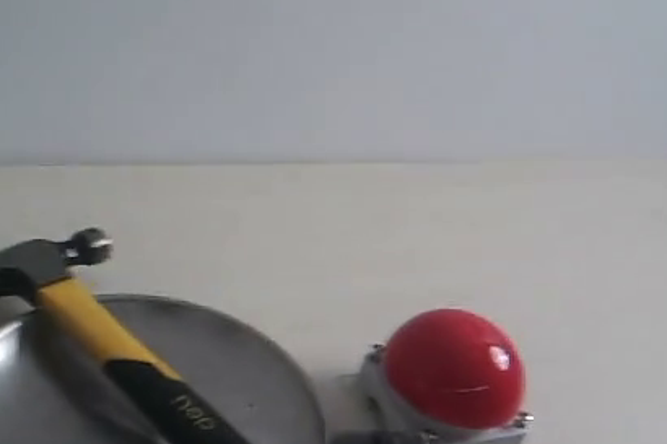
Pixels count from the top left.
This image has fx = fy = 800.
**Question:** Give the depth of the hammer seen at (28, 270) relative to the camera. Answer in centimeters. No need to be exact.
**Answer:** 47 cm

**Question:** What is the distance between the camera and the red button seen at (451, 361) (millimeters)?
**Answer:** 469 mm

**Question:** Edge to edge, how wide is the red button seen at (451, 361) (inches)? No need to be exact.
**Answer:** 3 in

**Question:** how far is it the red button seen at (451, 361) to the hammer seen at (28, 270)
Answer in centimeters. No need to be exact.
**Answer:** 25 cm

